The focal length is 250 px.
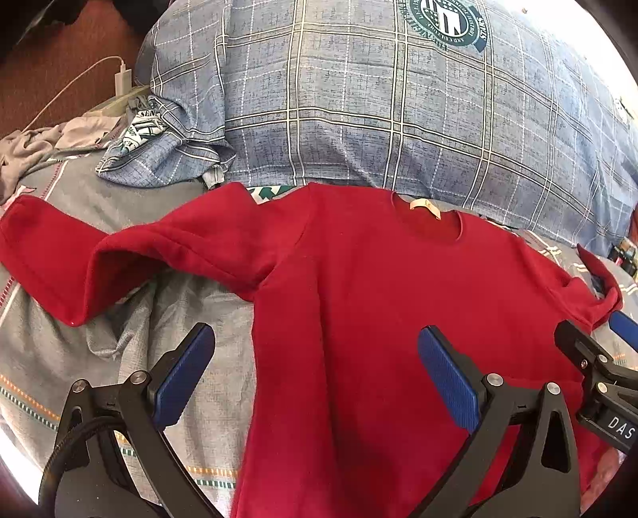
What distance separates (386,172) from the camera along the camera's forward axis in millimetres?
339

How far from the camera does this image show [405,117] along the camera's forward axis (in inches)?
11.22

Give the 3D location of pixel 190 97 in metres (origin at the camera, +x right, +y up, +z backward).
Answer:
(-0.198, 0.257, -0.288)

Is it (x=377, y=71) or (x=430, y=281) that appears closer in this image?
(x=430, y=281)

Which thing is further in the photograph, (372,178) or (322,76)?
(372,178)

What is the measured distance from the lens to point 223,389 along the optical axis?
0.491ft

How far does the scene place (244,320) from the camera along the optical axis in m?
0.19

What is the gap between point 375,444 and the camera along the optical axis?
0.11 meters

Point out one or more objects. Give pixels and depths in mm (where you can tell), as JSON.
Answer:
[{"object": "grey garment", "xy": [36, 144]}, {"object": "white charger cable", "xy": [120, 76]}, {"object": "small red long-sleeved sweater", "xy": [379, 319], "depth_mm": 175}]

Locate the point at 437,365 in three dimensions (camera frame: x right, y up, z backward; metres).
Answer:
(0.051, -0.045, -0.086)

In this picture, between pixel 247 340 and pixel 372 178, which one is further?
pixel 372 178

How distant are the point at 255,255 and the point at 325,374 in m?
0.11

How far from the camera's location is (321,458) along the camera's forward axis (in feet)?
0.33

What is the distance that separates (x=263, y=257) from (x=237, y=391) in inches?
4.32

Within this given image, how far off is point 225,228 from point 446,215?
28.4 centimetres

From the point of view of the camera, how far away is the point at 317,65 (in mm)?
270

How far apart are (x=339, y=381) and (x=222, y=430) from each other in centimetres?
9.0

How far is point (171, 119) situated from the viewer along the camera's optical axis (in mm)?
272
